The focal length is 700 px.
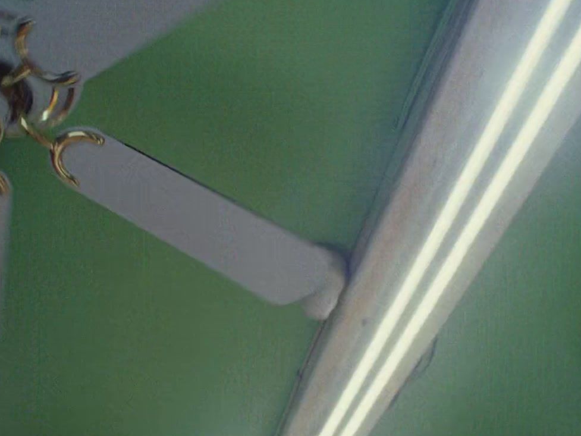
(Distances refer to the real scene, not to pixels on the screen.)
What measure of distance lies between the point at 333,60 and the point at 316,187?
302 millimetres

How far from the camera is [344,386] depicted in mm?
1435

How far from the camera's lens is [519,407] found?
190 cm

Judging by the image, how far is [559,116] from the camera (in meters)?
0.90

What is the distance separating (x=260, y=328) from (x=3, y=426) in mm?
927

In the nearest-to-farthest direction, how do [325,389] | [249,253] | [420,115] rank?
[249,253]
[420,115]
[325,389]

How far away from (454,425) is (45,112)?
1.45 m

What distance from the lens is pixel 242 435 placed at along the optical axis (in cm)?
210

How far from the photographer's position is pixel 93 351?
5.96 feet

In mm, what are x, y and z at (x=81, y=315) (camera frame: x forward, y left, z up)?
(1722, 524, -245)

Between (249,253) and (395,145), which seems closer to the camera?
(249,253)

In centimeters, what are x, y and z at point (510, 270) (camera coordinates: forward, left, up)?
(154, -47, -11)

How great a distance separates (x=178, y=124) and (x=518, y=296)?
0.85 metres

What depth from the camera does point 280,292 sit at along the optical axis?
1.15 meters

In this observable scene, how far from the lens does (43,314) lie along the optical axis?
172cm

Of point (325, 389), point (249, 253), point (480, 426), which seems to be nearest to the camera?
point (249, 253)

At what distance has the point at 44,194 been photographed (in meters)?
1.46

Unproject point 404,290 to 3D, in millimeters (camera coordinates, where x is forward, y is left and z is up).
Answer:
(1172, -188, -120)

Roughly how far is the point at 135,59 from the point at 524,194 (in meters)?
0.71

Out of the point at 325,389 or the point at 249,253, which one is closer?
the point at 249,253

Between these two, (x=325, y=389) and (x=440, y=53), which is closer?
(x=440, y=53)

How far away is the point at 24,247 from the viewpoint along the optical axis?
156 cm

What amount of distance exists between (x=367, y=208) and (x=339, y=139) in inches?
7.3
